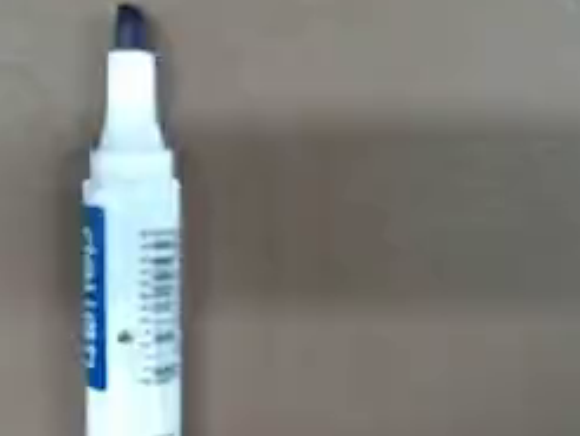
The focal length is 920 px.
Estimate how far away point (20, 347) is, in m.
0.150
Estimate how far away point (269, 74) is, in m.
0.145
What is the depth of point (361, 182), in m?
0.148
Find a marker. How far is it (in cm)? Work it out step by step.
Position in the image: (133, 185)
Opposite edges: (88, 412), (180, 412)
Apparent span = 180 − 88 = 92 px
Actual span ≈ 1.4 cm
Depth = focal length × actual span / apparent span = 920 × 1.4 / 92 = 14.0 cm
